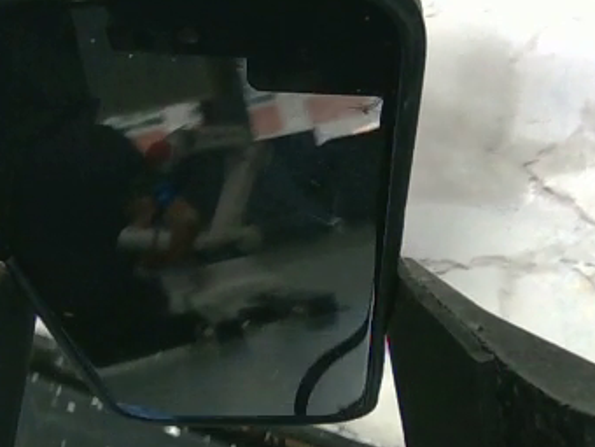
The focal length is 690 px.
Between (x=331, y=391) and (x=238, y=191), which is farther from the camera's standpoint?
(x=331, y=391)

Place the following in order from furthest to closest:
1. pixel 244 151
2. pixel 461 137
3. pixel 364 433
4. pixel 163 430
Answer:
pixel 163 430 → pixel 364 433 → pixel 461 137 → pixel 244 151

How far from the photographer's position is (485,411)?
3.58 inches

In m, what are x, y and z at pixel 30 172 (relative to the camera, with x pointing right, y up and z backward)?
(-0.043, 0.008, -0.108)

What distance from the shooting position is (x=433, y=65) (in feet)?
0.715

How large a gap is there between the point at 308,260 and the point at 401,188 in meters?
0.025

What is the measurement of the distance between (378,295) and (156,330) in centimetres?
4.8

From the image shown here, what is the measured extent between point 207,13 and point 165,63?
11mm

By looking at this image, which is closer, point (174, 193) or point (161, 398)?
point (174, 193)

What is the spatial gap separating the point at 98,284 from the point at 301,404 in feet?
0.208

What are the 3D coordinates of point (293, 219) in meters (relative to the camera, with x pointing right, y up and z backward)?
(-0.001, 0.001, -0.120)

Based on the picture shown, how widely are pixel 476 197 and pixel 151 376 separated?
0.123 meters

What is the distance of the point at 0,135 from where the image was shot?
0.101 m

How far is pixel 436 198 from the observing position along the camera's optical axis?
0.233m

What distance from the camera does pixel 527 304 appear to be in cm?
24.0

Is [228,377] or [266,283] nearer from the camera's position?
[266,283]

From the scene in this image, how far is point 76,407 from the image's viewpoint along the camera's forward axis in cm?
29.9

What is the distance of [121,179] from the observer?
0.111 metres

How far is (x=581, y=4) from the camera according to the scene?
20.3 cm

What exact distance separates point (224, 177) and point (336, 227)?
22 mm

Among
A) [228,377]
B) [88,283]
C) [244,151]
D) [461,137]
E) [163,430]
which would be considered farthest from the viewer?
[163,430]

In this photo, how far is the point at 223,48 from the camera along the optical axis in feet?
0.289

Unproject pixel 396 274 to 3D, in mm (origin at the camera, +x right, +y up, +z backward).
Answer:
(19, -10, -136)
